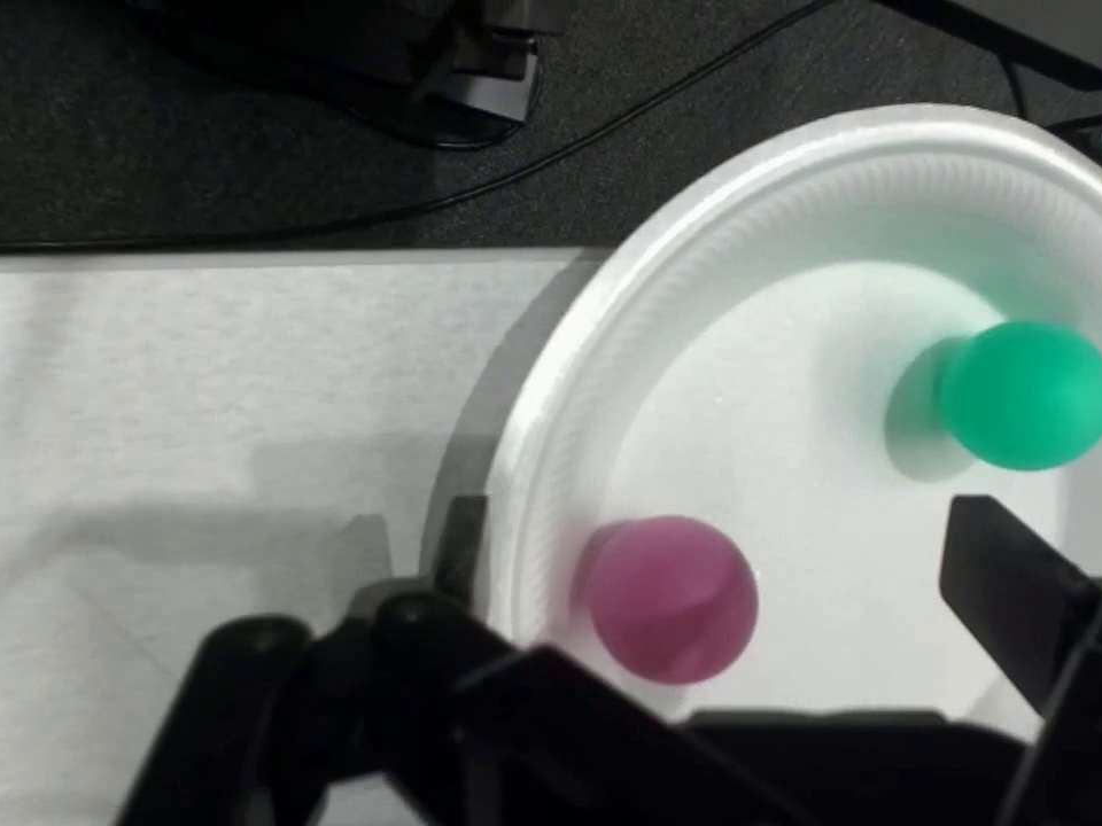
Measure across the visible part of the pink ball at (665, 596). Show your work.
True size ≈ 3.9 cm
Endpoints: (665, 516), (665, 685)
Apparent size = 685 - 516 = 169 px
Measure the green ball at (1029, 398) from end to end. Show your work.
True size ≈ 3.9 cm
Endpoints: (980, 333), (1075, 459)
Apparent size = √((1075 - 980)² + (459 - 333)²) = 158 px
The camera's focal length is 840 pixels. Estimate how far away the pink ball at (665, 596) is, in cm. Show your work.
Depth = focal length · true size / apparent size = 840 · 3.9 / 169 = 19.4 cm
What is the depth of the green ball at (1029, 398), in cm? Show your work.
Depth = focal length · true size / apparent size = 840 · 3.9 / 158 = 20.7 cm
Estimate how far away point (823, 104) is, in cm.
108.9
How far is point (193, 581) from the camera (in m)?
0.19
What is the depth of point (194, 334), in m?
0.18
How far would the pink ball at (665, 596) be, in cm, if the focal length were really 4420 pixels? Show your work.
Depth = focal length · true size / apparent size = 4420 · 3.9 / 169 = 102.0 cm
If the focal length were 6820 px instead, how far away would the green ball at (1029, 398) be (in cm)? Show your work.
Depth = focal length · true size / apparent size = 6820 · 3.9 / 158 = 168.3 cm
